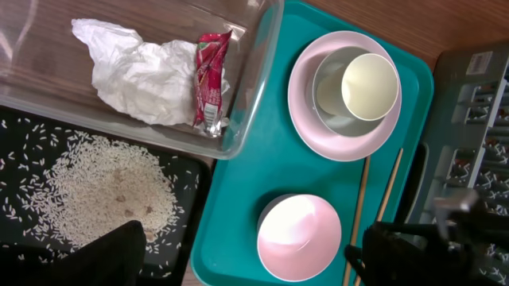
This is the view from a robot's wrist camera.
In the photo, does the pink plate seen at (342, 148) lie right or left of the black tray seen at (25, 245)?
right
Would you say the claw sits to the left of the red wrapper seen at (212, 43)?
nope
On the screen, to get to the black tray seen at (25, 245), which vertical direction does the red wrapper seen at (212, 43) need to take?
down
